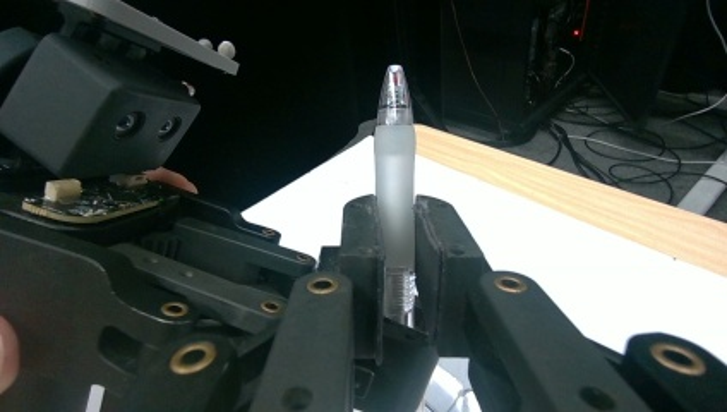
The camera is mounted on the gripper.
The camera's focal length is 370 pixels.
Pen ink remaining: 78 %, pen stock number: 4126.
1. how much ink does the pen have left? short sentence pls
The pen has 78 % of its ink left.
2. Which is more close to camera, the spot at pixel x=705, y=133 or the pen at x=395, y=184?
The pen at x=395, y=184
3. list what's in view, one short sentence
A pen, black gripper jaws, another black robotic device with a camera-like module, a white surface with a wood-look edge, cables, and part of someone's fingers.
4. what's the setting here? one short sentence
It's an indoor workspace with a white, wood-edged tabletop and loose cables on the dark floor behind it.
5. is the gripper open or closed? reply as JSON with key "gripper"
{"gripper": "closed"}
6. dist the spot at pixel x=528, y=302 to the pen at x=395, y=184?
6.0 cm
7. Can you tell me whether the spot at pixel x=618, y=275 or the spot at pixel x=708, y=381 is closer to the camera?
The spot at pixel x=708, y=381
